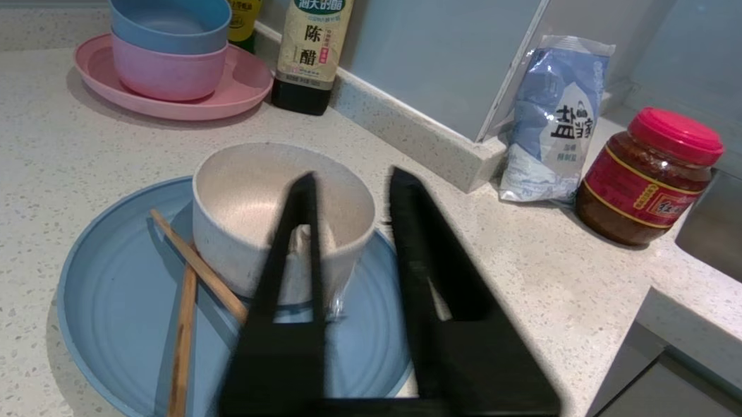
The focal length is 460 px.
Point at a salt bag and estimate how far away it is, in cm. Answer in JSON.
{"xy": [553, 123], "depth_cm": 42.6}
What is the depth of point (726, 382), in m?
0.378
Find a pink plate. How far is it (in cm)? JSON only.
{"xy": [232, 90], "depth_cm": 50.9}
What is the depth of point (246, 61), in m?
0.553
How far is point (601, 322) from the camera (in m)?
0.336
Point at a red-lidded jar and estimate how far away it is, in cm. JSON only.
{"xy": [648, 176], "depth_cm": 39.1}
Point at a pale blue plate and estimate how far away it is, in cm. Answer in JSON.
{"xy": [119, 321], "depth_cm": 24.3}
